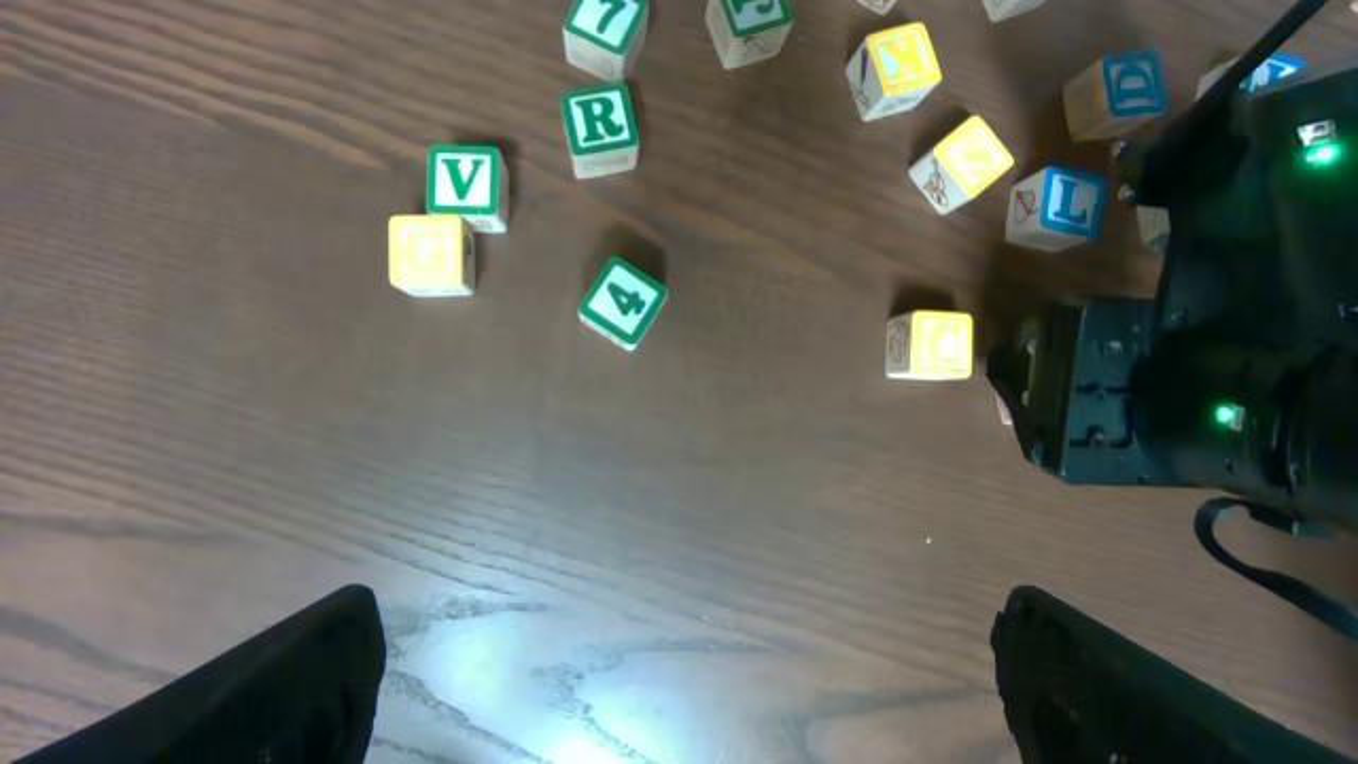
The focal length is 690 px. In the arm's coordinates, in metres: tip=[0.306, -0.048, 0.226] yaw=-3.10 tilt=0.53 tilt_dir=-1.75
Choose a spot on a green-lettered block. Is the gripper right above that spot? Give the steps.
Green-lettered block: pixel (620, 306)
Going straight down, the gripper lands at: (617, 482)
Error right in the picture ~ -0.001 m
Error up in the picture ~ 0.079 m
Picture right, in the arm's axes = (cos(yaw), sin(yaw)) = (cos(-3.10), sin(-3.10)) = (-0.999, -0.042)
Picture up, in the arm's axes = (-sin(yaw), cos(yaw)) = (0.042, -0.999)
Move = error right * picture right + error up * picture up = -0.001 * (-0.999, -0.042) + 0.079 * (0.042, -0.999) = (0.004, -0.079) m
New position = tip + move = (0.306, -0.048) + (0.004, -0.079) = (0.310, -0.127) m
Distance to move = sqrt(0.004**2 + (-0.079)**2) = 0.079 m
Lined up (within 0.02 m)? 0.079 >= 0.02, so no
